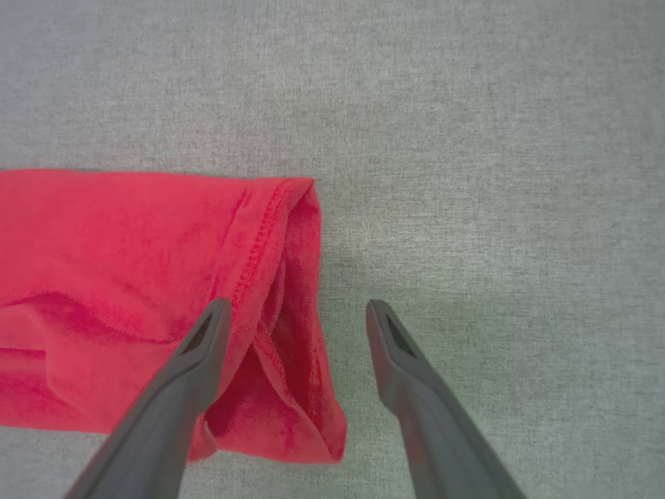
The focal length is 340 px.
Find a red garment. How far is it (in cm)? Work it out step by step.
Location: (40, 276)
Opposite edges: (93, 431), (102, 172)
Size in the image = sqrt((102 - 93)^2 + (431 - 172)^2) = 259 px
Physical size ≈ 11.5 cm
Depth = focal length * physical size / size in the image = 340 * 11.5 / 259 = 15.1 cm
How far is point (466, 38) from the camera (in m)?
0.157
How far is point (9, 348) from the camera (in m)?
0.150
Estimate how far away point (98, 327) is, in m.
0.146
